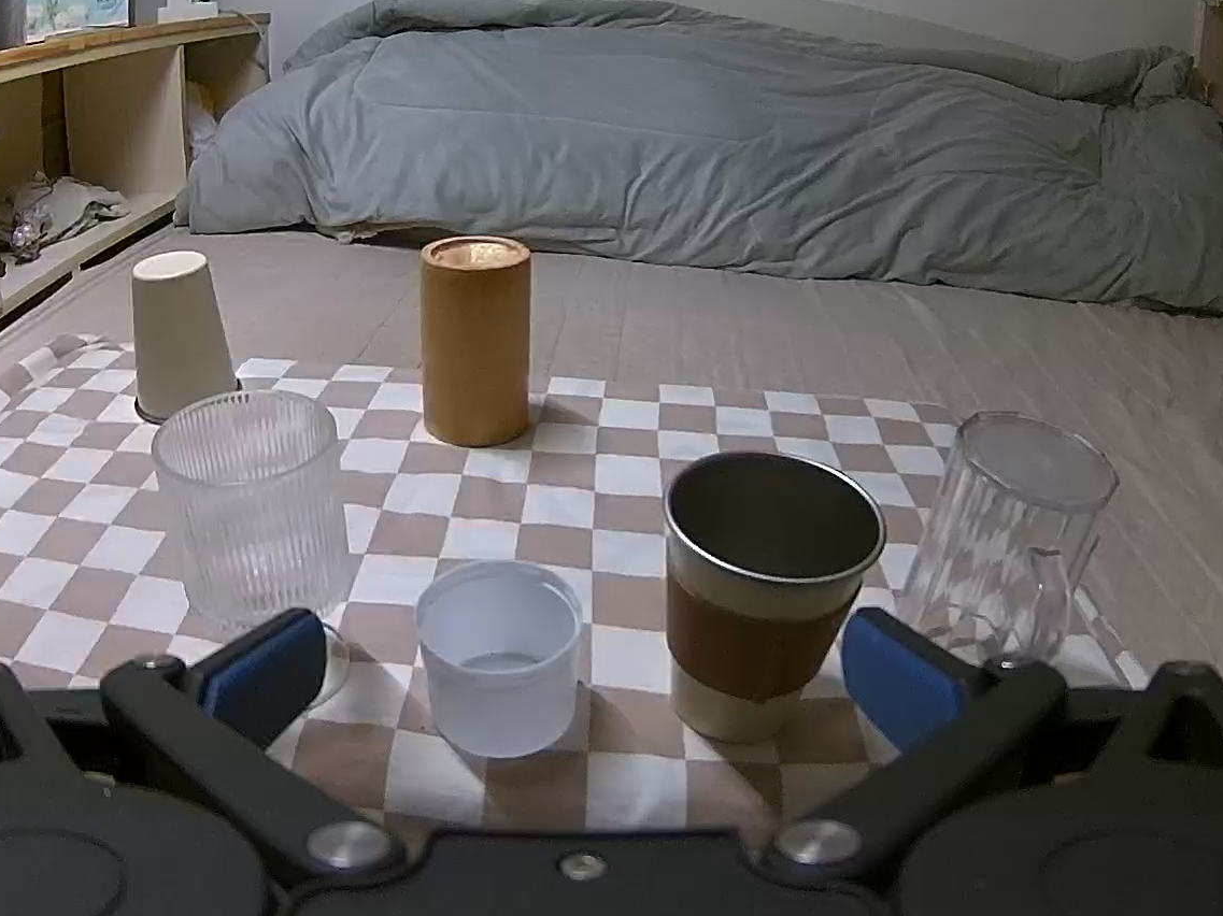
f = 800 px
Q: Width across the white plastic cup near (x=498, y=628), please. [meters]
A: 0.057
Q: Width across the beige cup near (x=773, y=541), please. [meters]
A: 0.069
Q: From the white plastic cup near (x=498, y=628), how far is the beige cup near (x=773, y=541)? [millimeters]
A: 122
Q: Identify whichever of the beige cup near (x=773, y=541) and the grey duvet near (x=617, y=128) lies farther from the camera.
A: grey duvet
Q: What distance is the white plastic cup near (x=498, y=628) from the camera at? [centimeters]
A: 33.3
